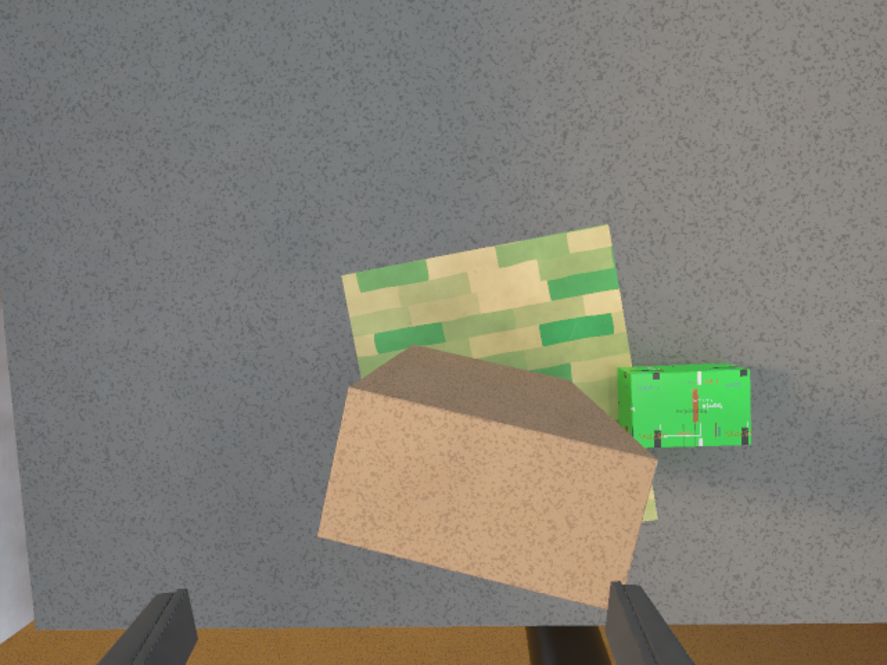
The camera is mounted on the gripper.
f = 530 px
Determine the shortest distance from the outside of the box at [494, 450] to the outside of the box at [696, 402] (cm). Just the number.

4.3

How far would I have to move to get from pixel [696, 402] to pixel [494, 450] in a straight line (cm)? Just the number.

26.7

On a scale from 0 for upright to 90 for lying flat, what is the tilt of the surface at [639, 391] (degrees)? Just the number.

89

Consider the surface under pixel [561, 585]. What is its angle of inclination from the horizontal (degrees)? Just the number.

0

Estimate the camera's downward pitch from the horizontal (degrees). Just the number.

85

